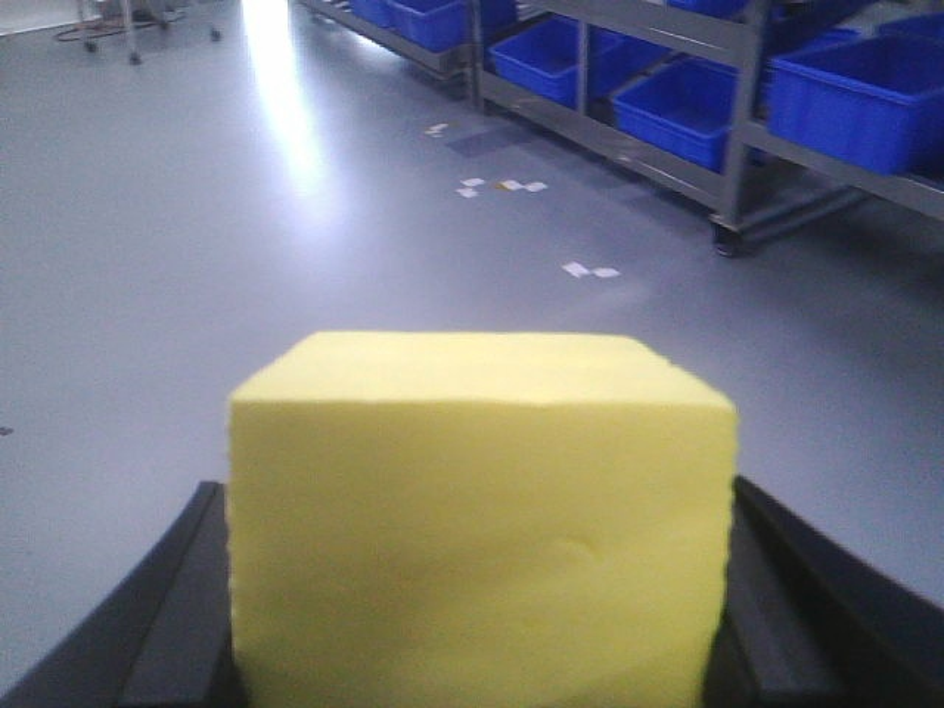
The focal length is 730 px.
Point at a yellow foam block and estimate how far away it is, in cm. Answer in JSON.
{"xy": [480, 519], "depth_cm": 8.1}
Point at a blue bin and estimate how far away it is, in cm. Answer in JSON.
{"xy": [860, 102], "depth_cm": 149.4}
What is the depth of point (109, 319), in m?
1.934
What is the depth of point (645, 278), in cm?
195.6
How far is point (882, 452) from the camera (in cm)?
142.5
